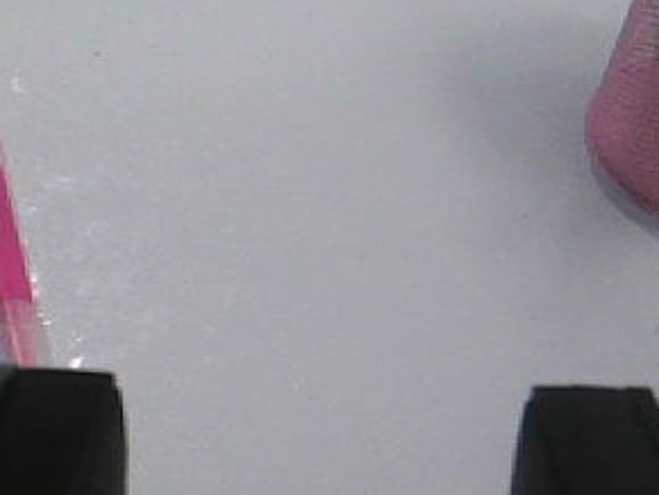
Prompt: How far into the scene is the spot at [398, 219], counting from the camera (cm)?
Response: 41.1 cm

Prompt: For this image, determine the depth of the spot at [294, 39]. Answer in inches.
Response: 17.9 in

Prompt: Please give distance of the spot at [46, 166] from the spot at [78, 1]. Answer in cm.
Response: 8.5 cm

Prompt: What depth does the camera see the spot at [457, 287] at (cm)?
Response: 39.7 cm

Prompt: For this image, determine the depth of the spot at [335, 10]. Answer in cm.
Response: 46.3 cm

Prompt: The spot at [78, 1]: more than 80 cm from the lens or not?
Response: No

